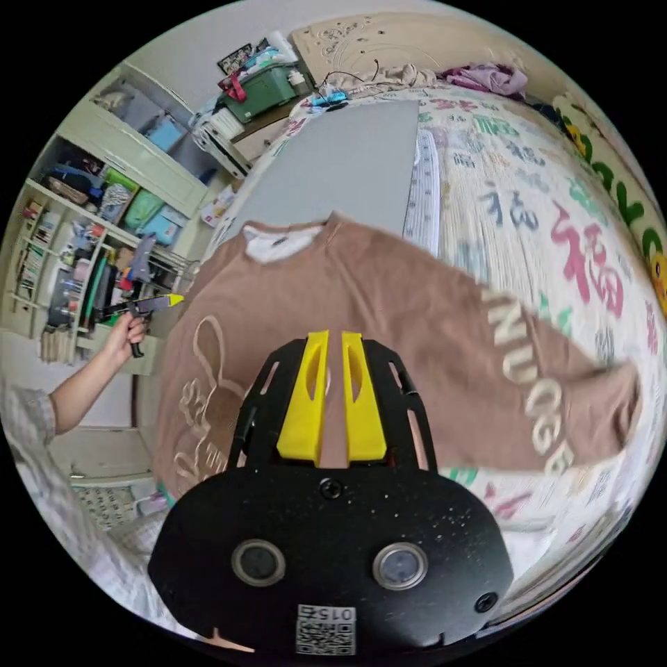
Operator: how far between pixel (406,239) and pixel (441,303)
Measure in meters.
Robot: 0.160
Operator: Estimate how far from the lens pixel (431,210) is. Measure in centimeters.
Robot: 35.8
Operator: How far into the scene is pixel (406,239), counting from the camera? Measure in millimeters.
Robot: 368
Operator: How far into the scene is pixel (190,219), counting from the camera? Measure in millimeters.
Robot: 2063
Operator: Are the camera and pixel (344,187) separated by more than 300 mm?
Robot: yes
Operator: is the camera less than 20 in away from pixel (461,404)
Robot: yes
